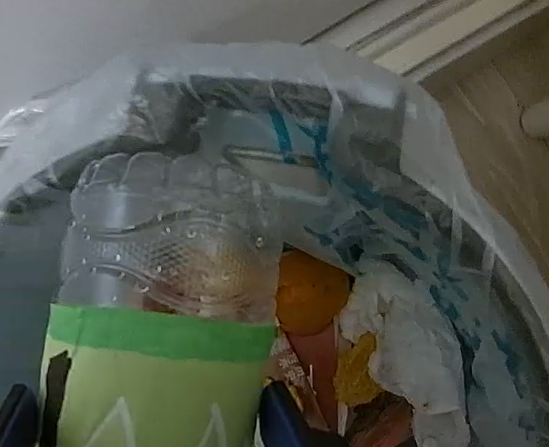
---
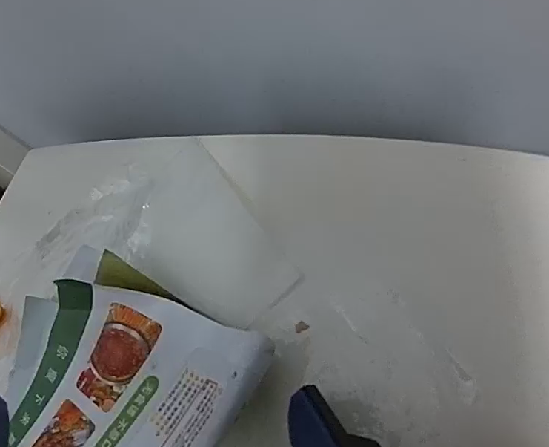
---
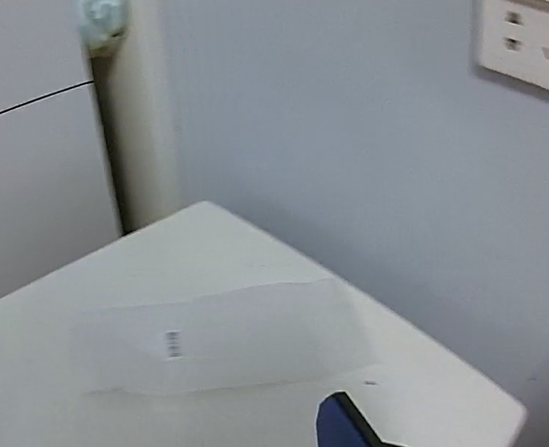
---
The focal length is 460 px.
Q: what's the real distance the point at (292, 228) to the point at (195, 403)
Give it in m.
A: 0.23 m
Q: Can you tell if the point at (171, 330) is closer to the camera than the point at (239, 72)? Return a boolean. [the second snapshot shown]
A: True
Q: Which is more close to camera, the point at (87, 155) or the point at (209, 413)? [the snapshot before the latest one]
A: The point at (209, 413)
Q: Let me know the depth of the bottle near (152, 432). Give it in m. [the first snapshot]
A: 0.09 m
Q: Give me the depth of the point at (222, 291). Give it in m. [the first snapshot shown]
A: 0.11 m
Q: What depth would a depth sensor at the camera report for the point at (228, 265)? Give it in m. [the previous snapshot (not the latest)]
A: 0.16 m
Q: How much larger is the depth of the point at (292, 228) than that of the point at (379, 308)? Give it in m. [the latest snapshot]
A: 0.11 m
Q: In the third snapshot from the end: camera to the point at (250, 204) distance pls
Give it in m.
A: 0.12 m
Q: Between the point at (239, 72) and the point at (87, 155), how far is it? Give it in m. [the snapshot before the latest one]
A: 0.10 m
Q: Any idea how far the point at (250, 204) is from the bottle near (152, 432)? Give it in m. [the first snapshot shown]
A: 0.06 m
